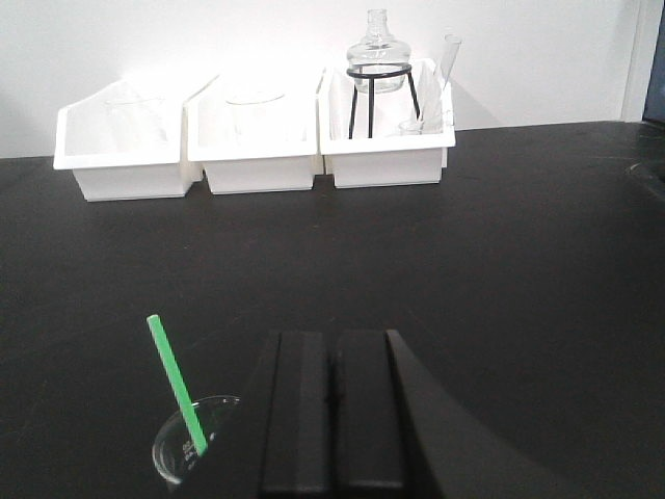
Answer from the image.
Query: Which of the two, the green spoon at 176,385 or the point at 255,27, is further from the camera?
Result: point at 255,27
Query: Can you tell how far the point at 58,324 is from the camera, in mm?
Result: 429
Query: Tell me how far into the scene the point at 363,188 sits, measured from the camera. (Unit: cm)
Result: 63.0
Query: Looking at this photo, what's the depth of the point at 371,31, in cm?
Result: 62.4
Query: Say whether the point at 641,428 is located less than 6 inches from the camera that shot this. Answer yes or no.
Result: No.
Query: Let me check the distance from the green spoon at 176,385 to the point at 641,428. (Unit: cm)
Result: 26.1
